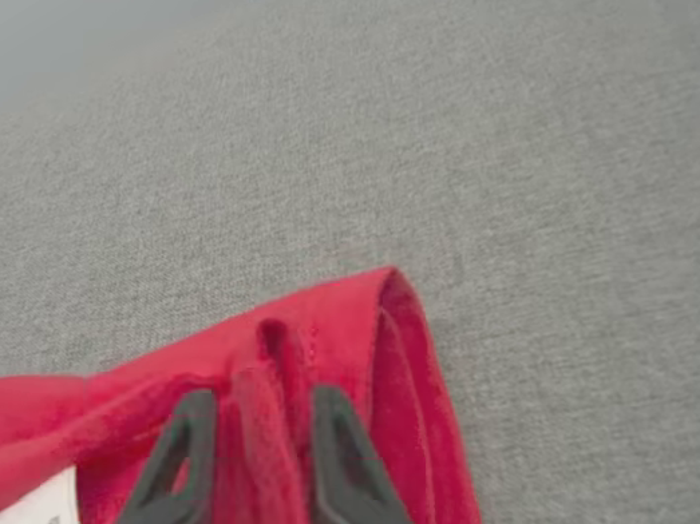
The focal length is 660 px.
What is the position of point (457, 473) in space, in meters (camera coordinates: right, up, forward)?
(0.019, -0.037, 0.115)

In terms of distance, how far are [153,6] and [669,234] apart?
0.577 meters

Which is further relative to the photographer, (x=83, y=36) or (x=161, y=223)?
(x=83, y=36)

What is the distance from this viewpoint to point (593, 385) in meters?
0.125

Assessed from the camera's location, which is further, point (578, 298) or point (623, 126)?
point (623, 126)

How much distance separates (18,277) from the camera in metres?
0.206

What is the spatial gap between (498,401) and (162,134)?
0.166 meters

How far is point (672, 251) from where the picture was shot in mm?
140

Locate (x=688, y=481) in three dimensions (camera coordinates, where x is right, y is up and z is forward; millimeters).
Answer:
(54, -36, 110)

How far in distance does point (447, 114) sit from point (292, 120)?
51 millimetres

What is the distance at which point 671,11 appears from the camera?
0.195 meters

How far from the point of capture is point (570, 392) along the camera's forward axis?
12.5 centimetres

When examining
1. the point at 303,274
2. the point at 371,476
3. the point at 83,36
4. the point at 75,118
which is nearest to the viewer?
the point at 371,476

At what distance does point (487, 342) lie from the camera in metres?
0.137

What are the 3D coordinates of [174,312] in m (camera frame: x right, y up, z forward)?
(-0.046, -0.013, 0.170)

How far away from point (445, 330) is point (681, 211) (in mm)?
53

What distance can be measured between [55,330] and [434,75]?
0.441 feet

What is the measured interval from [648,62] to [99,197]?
168 mm

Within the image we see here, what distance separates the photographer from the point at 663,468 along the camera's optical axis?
112 mm

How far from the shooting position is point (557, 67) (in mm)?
192

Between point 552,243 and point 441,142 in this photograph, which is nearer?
point 552,243

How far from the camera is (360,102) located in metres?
0.211

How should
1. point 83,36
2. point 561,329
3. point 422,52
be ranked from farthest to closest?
point 83,36, point 422,52, point 561,329
